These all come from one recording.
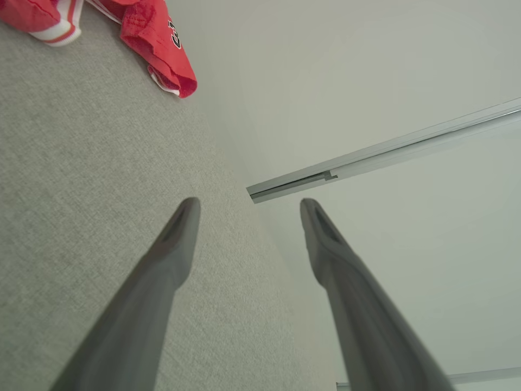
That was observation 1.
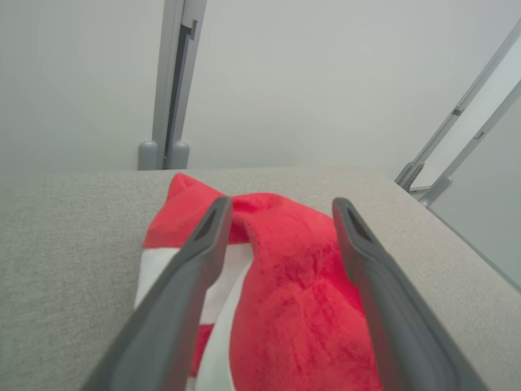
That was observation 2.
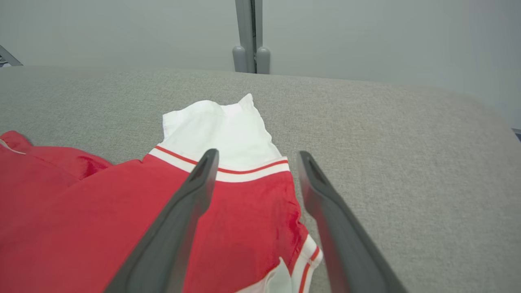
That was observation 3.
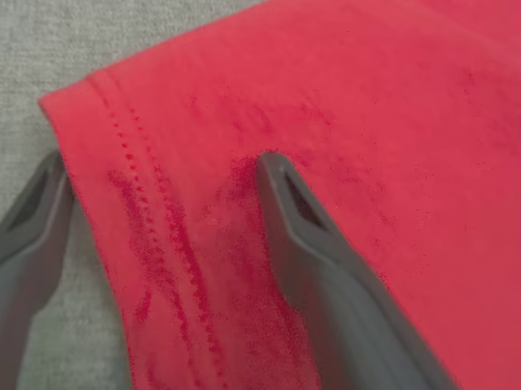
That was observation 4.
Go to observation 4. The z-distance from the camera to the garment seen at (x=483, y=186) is 14 cm.
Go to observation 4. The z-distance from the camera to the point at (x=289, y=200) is 9 cm.
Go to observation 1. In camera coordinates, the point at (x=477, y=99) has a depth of 59 cm.
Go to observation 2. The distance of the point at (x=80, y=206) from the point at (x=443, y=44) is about 100 cm.
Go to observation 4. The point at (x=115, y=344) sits 10 cm from the camera.
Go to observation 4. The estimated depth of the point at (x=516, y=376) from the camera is 13 cm.
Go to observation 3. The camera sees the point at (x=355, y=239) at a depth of 6 cm.
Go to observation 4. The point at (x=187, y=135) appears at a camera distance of 11 cm.
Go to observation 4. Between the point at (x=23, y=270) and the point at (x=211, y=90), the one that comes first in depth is the point at (x=23, y=270).
